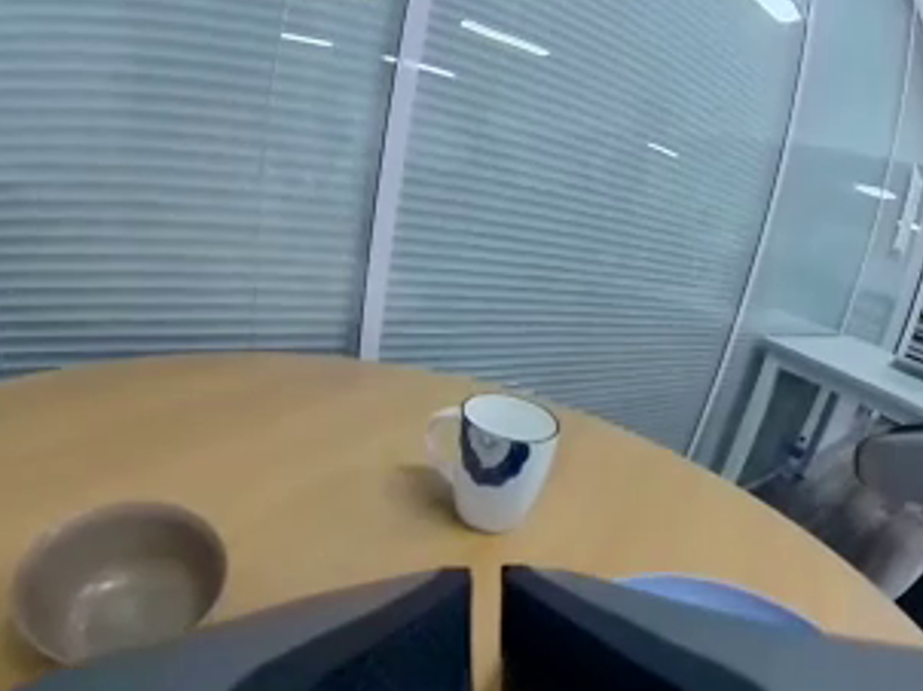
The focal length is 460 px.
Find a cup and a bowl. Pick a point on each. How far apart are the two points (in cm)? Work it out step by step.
Cup: at (493, 447), depth ≈ 32.4 cm
Bowl: at (120, 576), depth ≈ 22.3 cm
Gap in the image plane ≈ 23.8 cm
Depth gap = 32.4 - 22.3 = 10.1 cm
Straight-line distance = sqrt(gap in the image plane^2 + depth gap^2) = sqrt(23.8^2 + 10.1^2) = 25.9 cm
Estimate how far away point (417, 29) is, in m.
0.551
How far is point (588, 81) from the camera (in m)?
0.718
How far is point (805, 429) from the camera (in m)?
1.981
